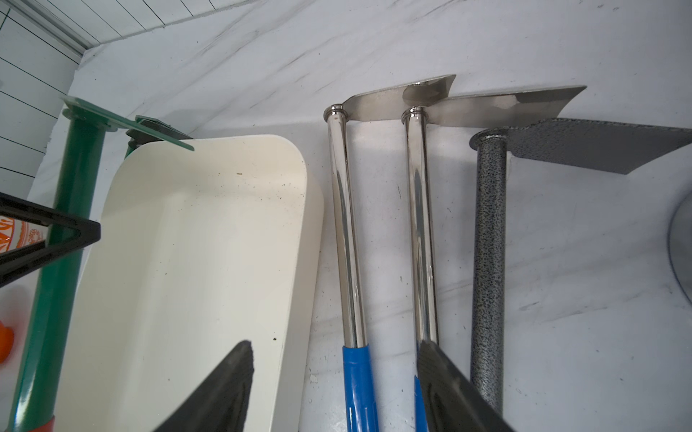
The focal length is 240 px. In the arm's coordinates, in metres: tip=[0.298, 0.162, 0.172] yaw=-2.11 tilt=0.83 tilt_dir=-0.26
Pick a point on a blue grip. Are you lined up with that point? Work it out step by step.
Blue grip: pixel (361, 408)
Where the gripper would land if lowered vertically: (384, 323)
Gap right in the image ≈ -0.021 m
Gap up in the image ≈ -0.063 m
Image right, in the arm's axes = (cos(yaw), sin(yaw)) = (cos(-2.11), sin(-2.11)) = (-0.513, -0.858)
Image up, in the arm's axes = (-sin(yaw), cos(yaw)) = (0.858, -0.513)
Move = gap right * image right + gap up * image up = -0.021 * (-0.513, -0.858) + (-0.063) * (0.858, -0.513) = (-0.043, 0.050) m
New position = tip + move = (0.298, 0.162) + (-0.043, 0.050) = (0.255, 0.212) m
Distance to move = sqrt((-0.043)^2 + 0.050^2) = 0.066 m
Lined up (within 0.02 m)? 0.066 >= 0.02, so no
